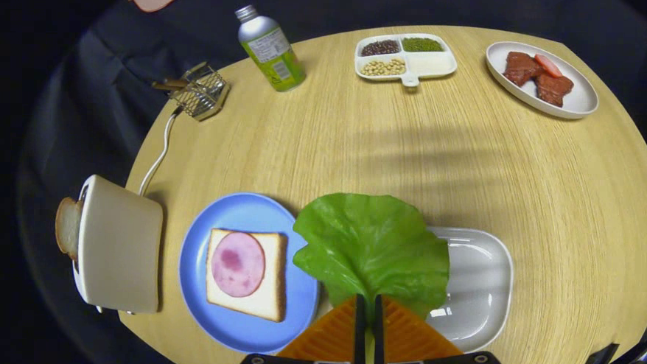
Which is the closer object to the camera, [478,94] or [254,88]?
[478,94]

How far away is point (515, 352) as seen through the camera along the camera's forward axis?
0.117 metres

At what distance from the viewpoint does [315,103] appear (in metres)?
0.358

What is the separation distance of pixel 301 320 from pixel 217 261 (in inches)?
4.79

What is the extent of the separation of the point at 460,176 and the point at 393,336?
20.7cm

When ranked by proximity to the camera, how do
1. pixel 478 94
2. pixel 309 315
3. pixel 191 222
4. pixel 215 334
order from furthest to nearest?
1. pixel 191 222
2. pixel 478 94
3. pixel 215 334
4. pixel 309 315

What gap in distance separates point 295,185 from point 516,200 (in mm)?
258

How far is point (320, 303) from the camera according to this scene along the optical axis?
21.6cm

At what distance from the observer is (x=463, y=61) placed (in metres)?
0.299

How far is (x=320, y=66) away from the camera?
0.410 metres

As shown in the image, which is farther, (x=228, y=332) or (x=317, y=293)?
(x=228, y=332)

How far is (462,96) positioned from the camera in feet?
0.894

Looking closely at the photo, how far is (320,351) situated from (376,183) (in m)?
0.210

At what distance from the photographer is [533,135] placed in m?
0.213

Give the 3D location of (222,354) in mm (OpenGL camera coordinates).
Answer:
(-157, -259, -226)

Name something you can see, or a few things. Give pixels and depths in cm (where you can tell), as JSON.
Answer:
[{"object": "blue plate", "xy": [198, 295], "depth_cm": 26.0}, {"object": "white tray", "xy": [482, 280], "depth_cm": 16.8}, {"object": "cream toaster", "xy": [119, 245]}, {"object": "wooden table", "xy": [408, 147], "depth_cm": 26.7}, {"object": "big green leaf", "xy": [371, 247], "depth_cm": 15.0}, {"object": "green bottle", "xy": [270, 49], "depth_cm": 30.6}]

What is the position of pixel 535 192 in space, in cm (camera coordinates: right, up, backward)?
(22.5, -0.8, -18.7)

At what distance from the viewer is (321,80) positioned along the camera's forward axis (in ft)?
1.261
